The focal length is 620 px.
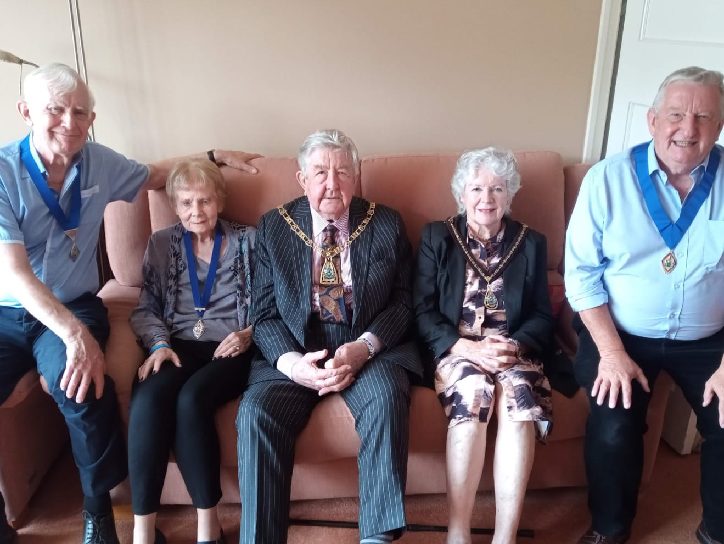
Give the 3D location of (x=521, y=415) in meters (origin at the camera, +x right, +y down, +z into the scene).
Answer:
(0.42, 0.38, 1.64)

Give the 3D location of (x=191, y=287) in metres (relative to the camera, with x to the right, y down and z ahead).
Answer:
(-0.54, 0.05, 1.98)

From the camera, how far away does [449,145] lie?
258cm

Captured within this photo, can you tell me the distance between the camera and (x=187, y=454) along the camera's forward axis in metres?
1.64

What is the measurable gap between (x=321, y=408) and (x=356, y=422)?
0.11m

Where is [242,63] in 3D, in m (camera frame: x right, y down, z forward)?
(-0.45, -0.78, 2.35)

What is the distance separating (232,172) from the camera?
2.17m

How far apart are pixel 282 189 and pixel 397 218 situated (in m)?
0.44

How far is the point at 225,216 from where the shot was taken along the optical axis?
2.16m

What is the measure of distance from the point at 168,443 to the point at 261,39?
1.49 meters

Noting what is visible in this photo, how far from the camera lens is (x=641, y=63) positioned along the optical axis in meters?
2.36

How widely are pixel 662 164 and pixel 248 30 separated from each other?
1502 millimetres

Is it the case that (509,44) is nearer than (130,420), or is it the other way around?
(130,420)

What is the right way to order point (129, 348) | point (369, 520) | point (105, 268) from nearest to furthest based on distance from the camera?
point (369, 520) → point (129, 348) → point (105, 268)

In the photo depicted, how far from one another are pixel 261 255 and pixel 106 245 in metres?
0.66

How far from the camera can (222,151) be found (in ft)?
7.22

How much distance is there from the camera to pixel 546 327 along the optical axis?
1.86 metres

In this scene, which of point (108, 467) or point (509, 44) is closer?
point (108, 467)

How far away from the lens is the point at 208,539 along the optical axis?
168cm

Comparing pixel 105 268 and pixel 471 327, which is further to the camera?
pixel 105 268

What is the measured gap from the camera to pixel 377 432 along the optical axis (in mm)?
1600

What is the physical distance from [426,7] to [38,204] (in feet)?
5.06

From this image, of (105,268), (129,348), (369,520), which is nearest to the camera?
(369,520)
